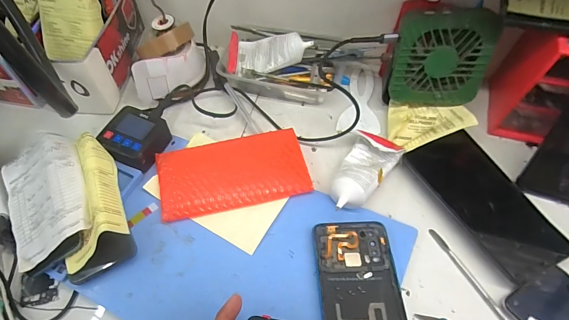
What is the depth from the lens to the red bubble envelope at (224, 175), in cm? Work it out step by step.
Edges: (159, 188), (305, 160)
Actual size parallel to the image plane ≈ 17.6 cm
Apparent size = √((305 - 159)² + (188 - 160)²) = 149 px
Focal length ≈ 340 px
Distance from the camera = focal length × actual size / apparent size = 340 × 17.6 / 149 = 40.2 cm
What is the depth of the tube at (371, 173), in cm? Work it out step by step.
Edges: (376, 135), (340, 208)
Actual size parallel to the image plane ≈ 9.3 cm
Apparent size = √((376 - 340)² + (208 - 135)²) = 81 px
Distance from the camera = focal length × actual size / apparent size = 340 × 9.3 / 81 = 39.0 cm
